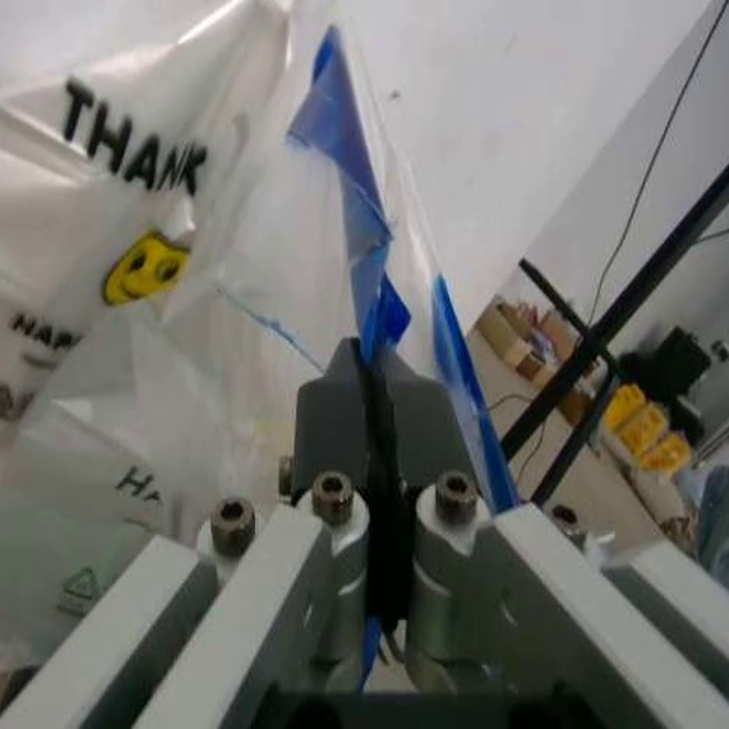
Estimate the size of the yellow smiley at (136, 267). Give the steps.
Physical size ≈ 4.6 cm
Endpoints: (123, 255), (161, 290)
Size in pixels = √((161 − 123)² + (290 − 255)²) = 52 px
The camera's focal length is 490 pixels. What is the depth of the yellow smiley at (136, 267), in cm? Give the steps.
Distance = focal length × physical size ÷ size in pixels = 490 × 4.6 ÷ 52 = 43.3 cm
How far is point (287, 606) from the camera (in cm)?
6.7
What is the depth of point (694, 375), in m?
4.091
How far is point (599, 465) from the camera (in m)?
3.868
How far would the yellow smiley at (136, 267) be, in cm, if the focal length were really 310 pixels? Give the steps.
Distance = focal length × physical size ÷ size in pixels = 310 × 4.6 ÷ 52 = 27.4 cm
